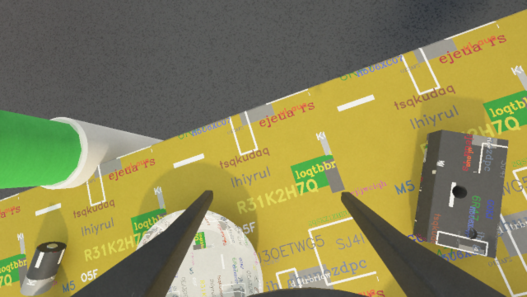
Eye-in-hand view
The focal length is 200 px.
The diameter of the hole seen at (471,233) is 10 mm.
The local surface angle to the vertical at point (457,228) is 90 degrees.
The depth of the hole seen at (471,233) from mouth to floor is 3 mm.
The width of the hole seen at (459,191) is 12 mm.
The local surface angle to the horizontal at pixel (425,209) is 90 degrees.
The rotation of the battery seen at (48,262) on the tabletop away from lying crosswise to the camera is 72 degrees.
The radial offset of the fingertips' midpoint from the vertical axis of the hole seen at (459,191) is 160 mm.
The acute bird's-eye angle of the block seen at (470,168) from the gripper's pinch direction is 79 degrees.
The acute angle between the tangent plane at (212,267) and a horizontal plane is 0 degrees.
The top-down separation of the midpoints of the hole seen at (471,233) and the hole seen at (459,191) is 36 mm.
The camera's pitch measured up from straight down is 10 degrees.
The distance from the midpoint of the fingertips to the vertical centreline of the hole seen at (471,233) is 169 mm.
